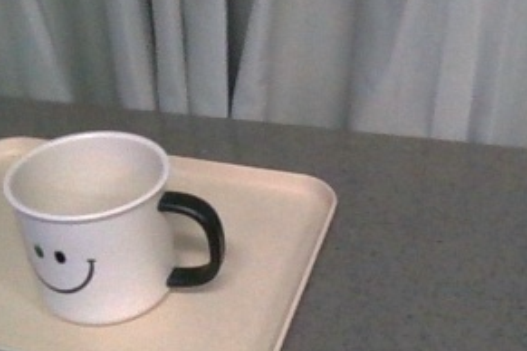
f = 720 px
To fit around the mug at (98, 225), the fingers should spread 9.3 centimetres.
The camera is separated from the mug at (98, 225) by 37.8 centimetres.
